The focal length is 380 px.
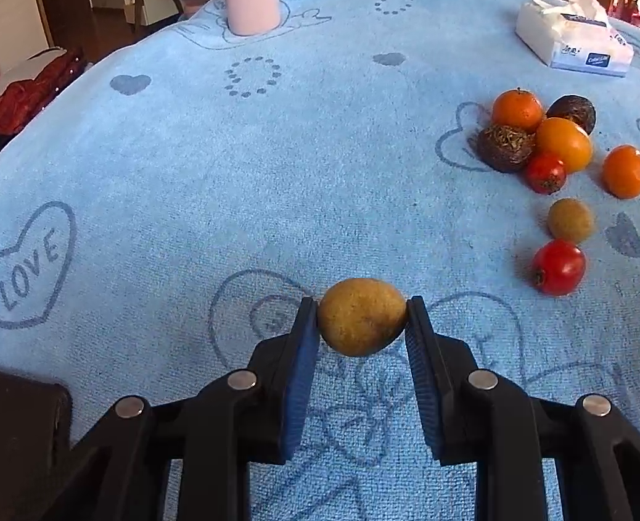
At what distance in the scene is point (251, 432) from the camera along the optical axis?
70 millimetres

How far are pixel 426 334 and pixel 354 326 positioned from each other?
22mm

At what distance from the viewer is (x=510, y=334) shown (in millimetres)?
162

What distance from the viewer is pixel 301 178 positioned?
0.739ft

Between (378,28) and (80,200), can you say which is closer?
(80,200)

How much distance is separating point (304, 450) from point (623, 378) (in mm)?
156

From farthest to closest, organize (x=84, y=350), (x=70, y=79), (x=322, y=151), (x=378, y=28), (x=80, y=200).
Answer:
(x=70, y=79), (x=378, y=28), (x=322, y=151), (x=80, y=200), (x=84, y=350)

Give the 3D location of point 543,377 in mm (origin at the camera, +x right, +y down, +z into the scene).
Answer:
(101, 58, 148)

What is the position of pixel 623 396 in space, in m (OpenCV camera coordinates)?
(0.142, 0.073, 0.132)

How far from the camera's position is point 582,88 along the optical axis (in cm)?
27.8

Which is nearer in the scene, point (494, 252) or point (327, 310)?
point (327, 310)

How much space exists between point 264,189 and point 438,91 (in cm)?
16.7

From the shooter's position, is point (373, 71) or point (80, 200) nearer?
point (80, 200)

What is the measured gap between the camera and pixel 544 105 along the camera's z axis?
0.262 metres

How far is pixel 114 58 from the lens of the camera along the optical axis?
0.283 meters

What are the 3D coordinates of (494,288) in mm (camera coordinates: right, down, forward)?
(87, 16, 176)

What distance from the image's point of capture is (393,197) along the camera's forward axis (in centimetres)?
21.4

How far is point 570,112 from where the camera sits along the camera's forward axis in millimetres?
212

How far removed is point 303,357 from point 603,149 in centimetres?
28.9

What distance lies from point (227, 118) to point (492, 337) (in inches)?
8.68

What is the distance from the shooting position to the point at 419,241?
197 millimetres

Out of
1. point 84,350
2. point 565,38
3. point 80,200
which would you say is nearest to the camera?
point 84,350

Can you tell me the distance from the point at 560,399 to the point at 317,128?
22.4cm
